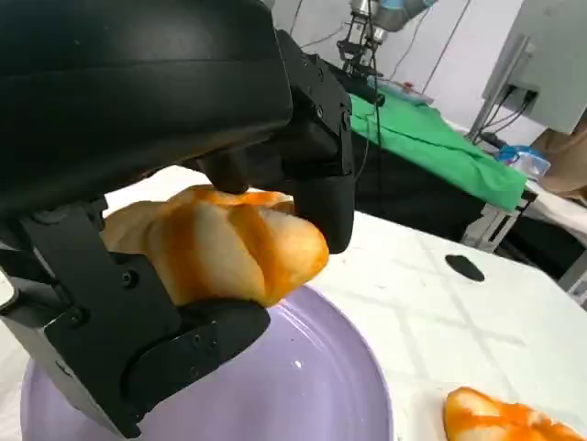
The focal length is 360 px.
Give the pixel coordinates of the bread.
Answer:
(216, 243)

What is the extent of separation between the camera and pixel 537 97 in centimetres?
107.7

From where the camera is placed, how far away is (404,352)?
1.009 ft

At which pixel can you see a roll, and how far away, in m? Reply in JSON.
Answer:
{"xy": [499, 417], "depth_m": 0.232}

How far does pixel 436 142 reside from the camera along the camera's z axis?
74.2cm

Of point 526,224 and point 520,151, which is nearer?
point 520,151

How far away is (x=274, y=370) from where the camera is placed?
239 mm

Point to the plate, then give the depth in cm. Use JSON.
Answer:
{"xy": [304, 386], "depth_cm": 23.6}

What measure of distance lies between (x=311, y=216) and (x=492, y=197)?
0.684 m

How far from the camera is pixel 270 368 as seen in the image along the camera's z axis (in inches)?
9.40

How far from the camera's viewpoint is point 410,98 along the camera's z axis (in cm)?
133.8

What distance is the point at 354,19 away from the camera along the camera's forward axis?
3.316 feet

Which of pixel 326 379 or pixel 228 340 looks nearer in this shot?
pixel 228 340

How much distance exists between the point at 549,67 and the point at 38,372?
1.331m

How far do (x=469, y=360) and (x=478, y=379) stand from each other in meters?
0.021

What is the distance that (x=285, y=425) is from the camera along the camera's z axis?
0.681 ft

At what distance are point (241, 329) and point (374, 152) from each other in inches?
25.39

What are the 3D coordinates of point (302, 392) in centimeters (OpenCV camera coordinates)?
(0.2, 11.0, 23.1)

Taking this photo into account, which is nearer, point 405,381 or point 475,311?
point 405,381

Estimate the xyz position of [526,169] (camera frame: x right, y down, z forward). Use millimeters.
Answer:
(639, -147, 1001)
